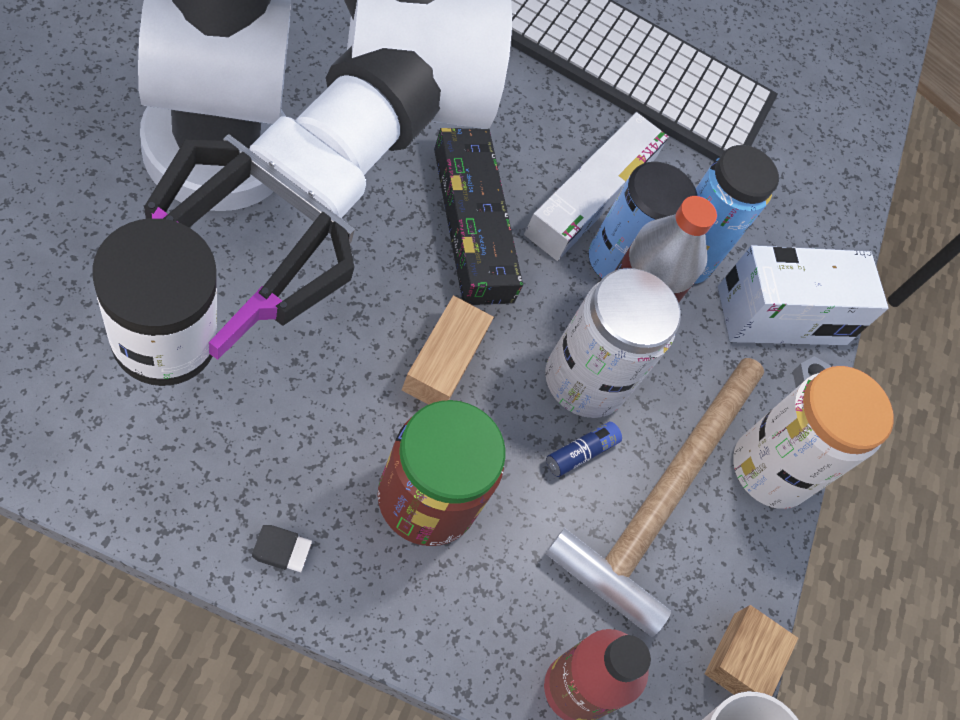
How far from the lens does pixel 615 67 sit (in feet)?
3.710

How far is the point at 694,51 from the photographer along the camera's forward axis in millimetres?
1170

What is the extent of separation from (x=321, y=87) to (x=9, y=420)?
0.447 m

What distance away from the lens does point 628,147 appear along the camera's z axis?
1.054m

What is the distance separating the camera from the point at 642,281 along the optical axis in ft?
2.802

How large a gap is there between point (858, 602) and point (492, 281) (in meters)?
1.246

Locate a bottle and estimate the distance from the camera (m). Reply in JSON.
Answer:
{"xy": [597, 675], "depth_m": 0.738}

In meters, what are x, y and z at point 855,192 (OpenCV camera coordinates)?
(0.415, -0.185, 1.150)

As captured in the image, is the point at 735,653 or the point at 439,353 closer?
the point at 735,653

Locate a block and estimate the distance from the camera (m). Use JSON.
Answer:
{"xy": [751, 653], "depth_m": 0.845}

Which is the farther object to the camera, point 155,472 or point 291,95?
point 291,95

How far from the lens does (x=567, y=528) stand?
2.926ft

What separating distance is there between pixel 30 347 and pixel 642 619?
21.63 inches

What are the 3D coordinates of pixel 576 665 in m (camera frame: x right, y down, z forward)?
(0.070, 0.221, 0.752)

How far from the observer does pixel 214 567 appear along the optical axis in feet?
2.660

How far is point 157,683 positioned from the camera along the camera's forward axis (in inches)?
60.98

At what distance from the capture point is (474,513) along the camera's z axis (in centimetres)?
80.3

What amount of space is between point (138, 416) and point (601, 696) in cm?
42.9

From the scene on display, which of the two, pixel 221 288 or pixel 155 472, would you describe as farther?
pixel 221 288
